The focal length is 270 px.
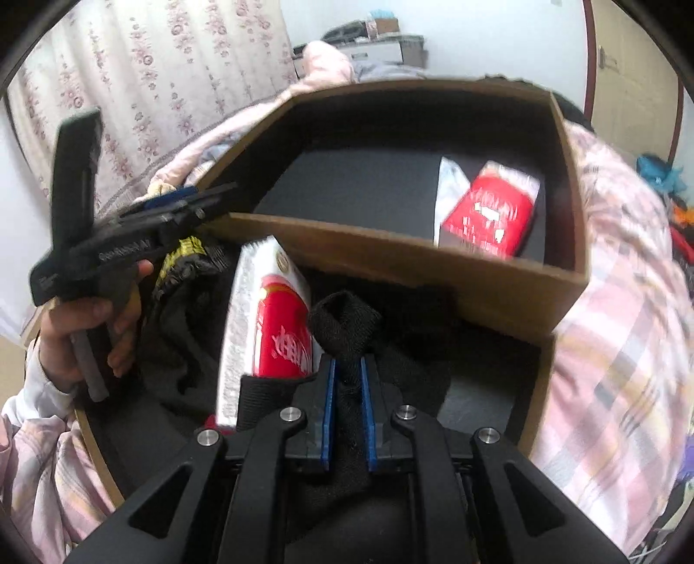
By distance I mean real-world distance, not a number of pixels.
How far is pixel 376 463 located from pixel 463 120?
0.289m

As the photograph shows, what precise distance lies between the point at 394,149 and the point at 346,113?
0.081m

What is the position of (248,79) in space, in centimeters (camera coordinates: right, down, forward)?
(-58.2, -131.9, 113.1)

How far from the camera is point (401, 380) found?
0.400 ft

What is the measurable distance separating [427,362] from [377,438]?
66 mm

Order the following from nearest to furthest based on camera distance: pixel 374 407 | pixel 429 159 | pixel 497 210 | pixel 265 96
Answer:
pixel 374 407, pixel 497 210, pixel 429 159, pixel 265 96

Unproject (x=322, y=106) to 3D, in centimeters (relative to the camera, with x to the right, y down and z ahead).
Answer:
(-2.9, -24.3, 27.7)

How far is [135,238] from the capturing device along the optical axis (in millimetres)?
101

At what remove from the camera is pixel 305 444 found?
67mm

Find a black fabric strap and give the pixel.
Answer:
(343,320)

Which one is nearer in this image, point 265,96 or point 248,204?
point 248,204

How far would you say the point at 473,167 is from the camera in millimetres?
212

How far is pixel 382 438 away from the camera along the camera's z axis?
69mm

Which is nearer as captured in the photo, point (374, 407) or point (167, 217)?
point (374, 407)

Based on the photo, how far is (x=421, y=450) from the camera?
0.061 metres

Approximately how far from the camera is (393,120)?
254 mm

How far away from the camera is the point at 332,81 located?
0.434m

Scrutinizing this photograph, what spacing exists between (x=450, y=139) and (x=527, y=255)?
6.57 inches
